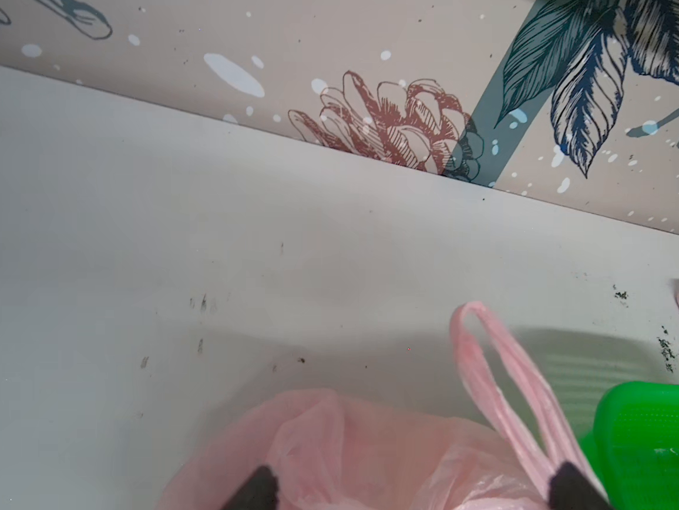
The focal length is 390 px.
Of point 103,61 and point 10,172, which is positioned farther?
point 103,61

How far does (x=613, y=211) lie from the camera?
0.604 m

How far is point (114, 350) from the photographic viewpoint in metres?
0.351

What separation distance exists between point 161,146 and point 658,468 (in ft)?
2.087

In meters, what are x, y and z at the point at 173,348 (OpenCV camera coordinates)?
(-0.132, 0.072, 0.360)

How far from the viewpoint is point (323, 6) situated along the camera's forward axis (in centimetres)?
40.2

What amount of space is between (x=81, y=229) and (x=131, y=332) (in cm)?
10.2

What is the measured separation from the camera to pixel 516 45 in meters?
0.412

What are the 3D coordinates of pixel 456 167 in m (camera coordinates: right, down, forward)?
(0.172, -0.118, 0.551)

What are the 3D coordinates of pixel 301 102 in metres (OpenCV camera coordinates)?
(-0.040, -0.169, 0.488)

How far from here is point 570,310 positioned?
476 mm

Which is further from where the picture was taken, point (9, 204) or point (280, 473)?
point (9, 204)

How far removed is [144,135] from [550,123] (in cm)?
48.2

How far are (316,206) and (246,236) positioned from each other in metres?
0.085

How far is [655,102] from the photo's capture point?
1.465 ft

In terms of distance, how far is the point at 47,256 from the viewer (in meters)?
0.377

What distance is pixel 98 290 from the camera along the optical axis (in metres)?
0.372

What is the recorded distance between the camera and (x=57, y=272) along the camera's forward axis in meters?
0.372

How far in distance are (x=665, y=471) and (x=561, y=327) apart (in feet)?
0.602

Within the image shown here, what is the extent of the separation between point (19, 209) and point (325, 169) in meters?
0.279
